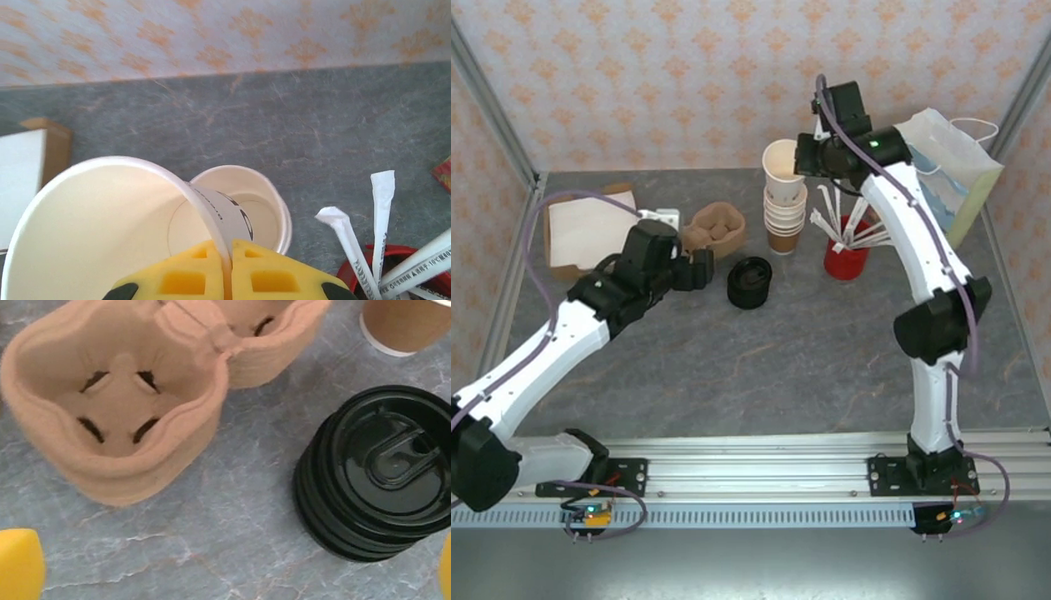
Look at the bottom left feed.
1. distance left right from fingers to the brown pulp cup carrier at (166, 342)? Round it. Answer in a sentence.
Relative to the jaws, the side-to-side position of the brown pulp cup carrier at (166, 342) is 0.04 meters left.
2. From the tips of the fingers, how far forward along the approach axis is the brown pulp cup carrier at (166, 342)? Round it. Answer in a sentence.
Along the tool axis, the brown pulp cup carrier at (166, 342) sits beyond the tool tip by 0.18 meters.
